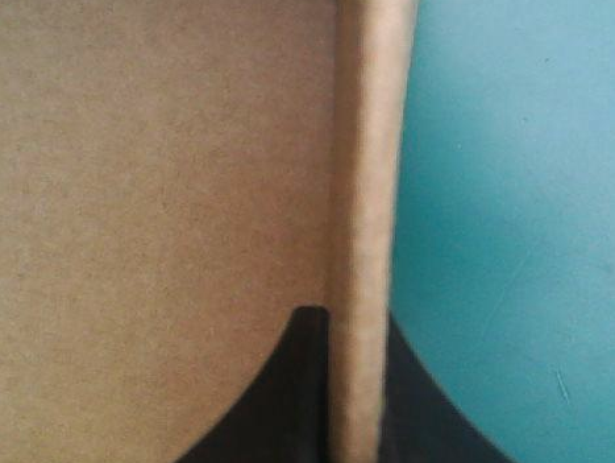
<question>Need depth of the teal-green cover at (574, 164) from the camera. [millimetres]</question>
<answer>180 mm</answer>
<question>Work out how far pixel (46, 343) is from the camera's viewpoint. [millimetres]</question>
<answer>205 mm</answer>
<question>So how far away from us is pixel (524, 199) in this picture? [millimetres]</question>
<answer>185 mm</answer>
